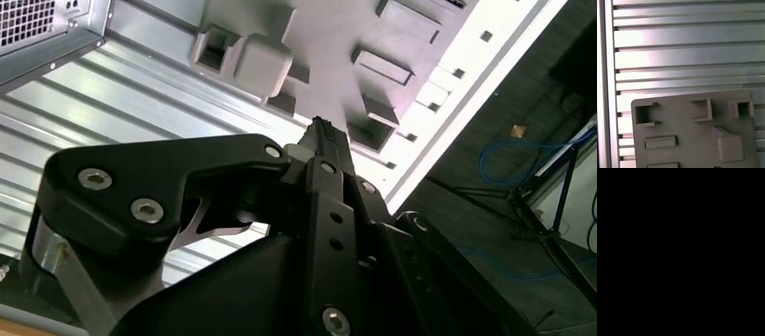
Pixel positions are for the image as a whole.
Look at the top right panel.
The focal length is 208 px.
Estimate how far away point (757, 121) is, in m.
0.383
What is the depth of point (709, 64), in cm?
38.3
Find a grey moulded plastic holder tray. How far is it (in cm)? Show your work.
Pixel: (687, 129)
Edges: (634, 153), (755, 142)
Size in the image = √((755 − 634)² + (153 − 142)²) = 121 px
Real size ≈ 21.8 cm
Depth = focal length × real size ÷ size in the image = 208 × 21.8 ÷ 121 = 37.5 cm
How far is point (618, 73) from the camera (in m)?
0.382
